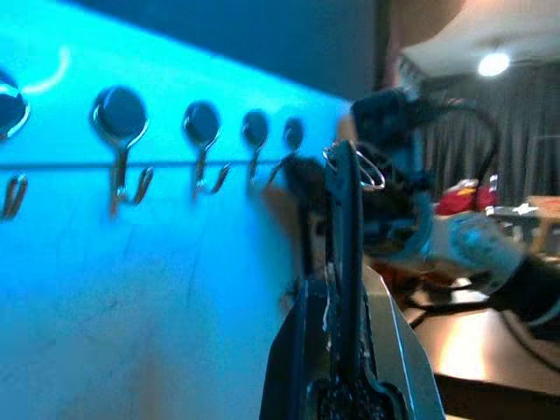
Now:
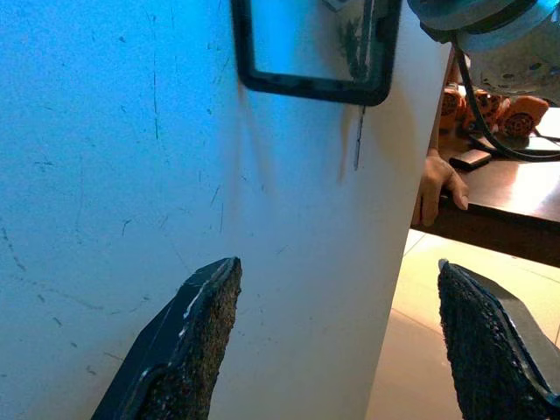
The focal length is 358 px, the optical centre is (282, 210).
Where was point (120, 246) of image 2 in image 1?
out of view
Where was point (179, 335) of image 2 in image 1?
on the gripper
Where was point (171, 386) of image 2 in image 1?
on the gripper
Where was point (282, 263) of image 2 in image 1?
out of view
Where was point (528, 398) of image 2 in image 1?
on the gripper
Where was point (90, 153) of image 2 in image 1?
out of view
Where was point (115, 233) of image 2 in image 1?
out of view
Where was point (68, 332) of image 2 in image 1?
out of view
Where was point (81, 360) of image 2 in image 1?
out of view
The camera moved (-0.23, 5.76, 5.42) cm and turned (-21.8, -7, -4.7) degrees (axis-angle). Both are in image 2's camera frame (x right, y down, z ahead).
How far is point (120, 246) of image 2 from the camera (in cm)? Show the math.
In image 1: out of view, so can't triangulate
Depth ≈ 12.2 cm
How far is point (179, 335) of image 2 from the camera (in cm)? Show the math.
In image 1: it moves with the camera, so can't triangulate
Depth ≈ 7.3 cm
